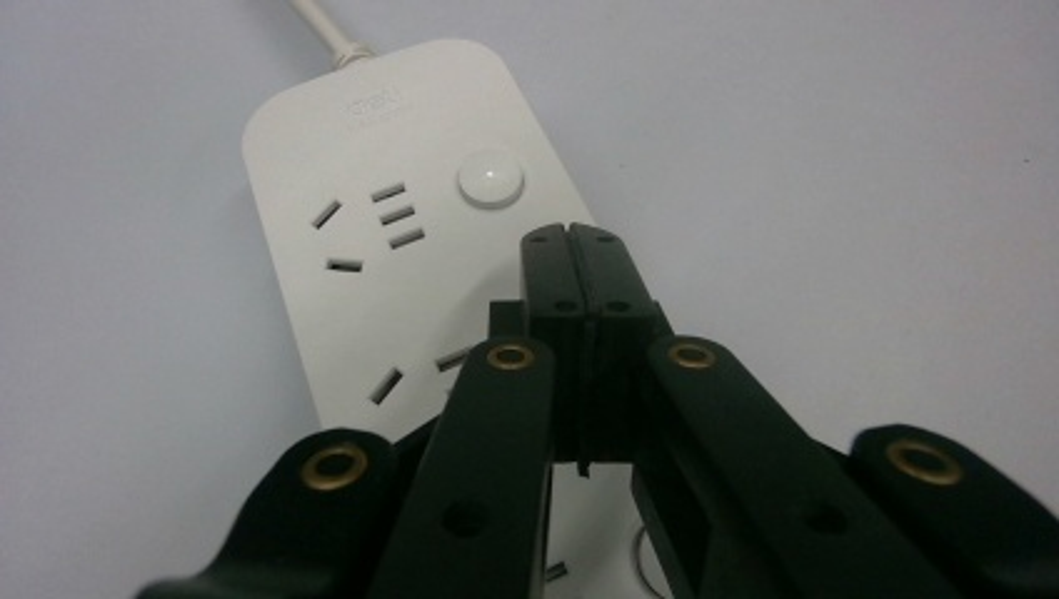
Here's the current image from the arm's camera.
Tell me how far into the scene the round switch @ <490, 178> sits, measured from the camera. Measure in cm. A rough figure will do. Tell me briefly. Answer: Measured from the camera, the round switch @ <490, 178> is 12 centimeters away.
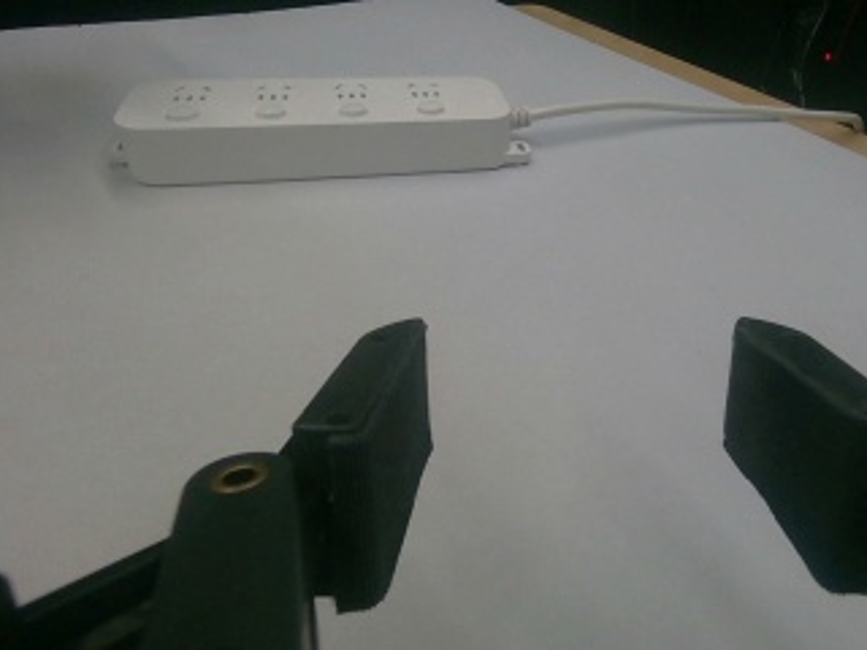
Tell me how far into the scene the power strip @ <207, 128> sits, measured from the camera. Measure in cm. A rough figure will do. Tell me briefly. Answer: Measured from the camera, the power strip @ <207, 128> is 29 centimeters away.
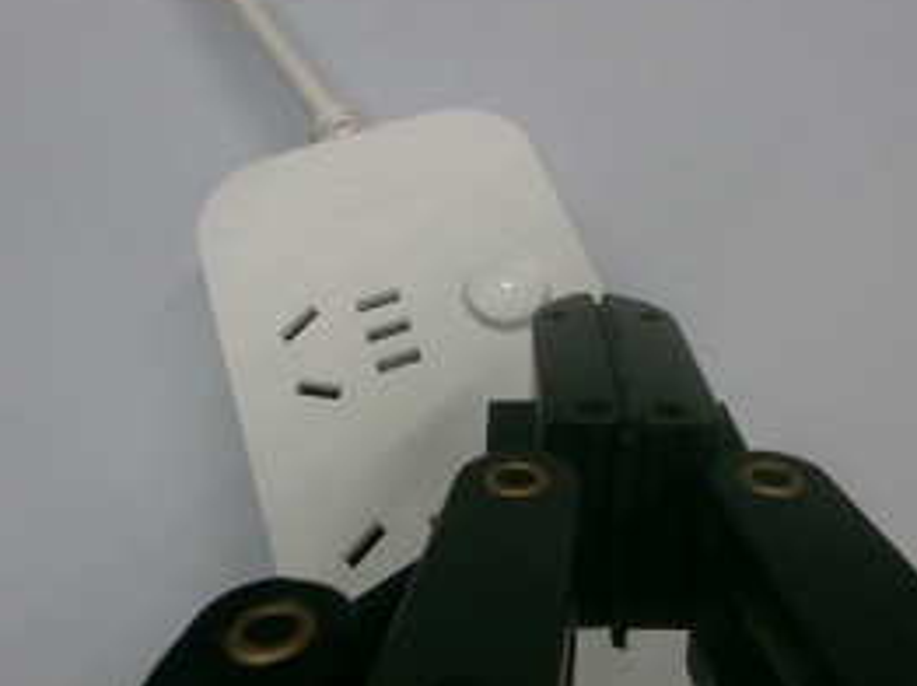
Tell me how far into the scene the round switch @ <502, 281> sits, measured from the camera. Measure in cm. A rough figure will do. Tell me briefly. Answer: Measured from the camera, the round switch @ <502, 281> is 14 centimeters away.
